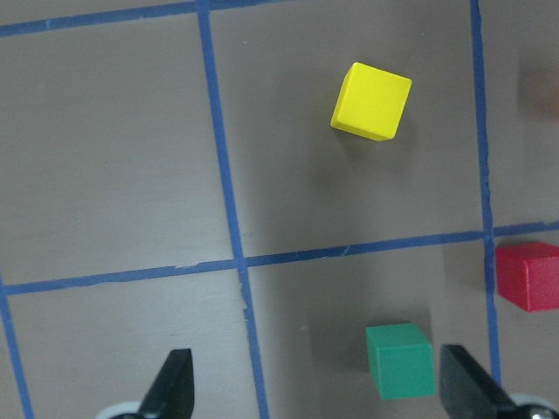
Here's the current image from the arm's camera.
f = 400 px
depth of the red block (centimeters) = 35.5
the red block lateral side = right
